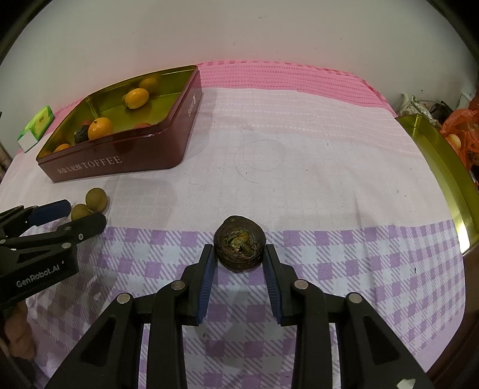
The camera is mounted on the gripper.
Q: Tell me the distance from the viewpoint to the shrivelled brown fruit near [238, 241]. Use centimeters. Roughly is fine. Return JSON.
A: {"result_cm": 11}
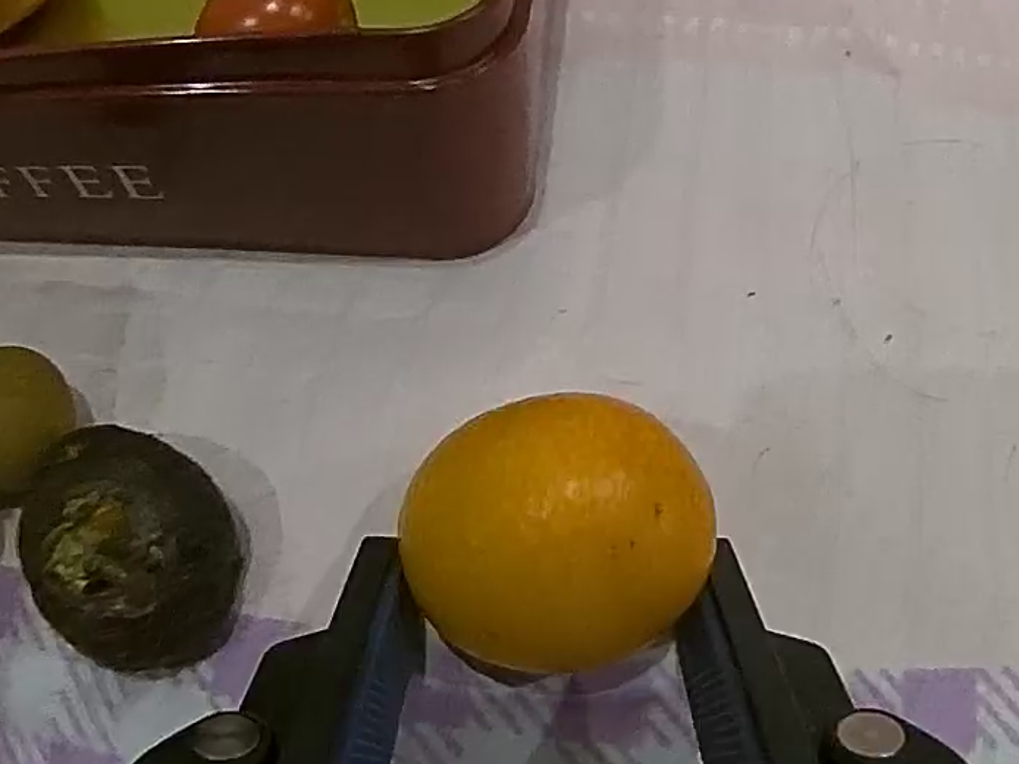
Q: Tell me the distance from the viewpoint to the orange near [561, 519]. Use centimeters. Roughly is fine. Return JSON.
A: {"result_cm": 10}
